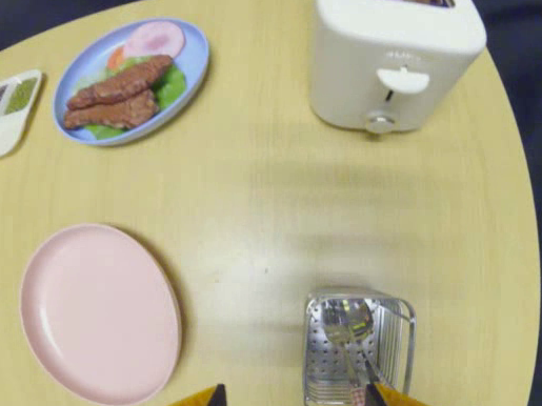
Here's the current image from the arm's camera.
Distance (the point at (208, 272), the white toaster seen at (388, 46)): 0.273 metres
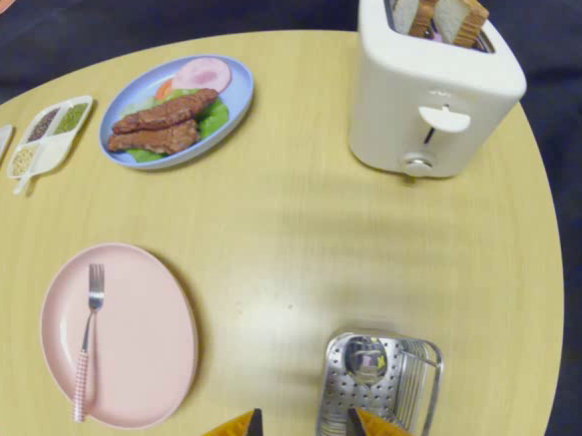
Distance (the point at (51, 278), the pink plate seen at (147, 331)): 0.174 metres
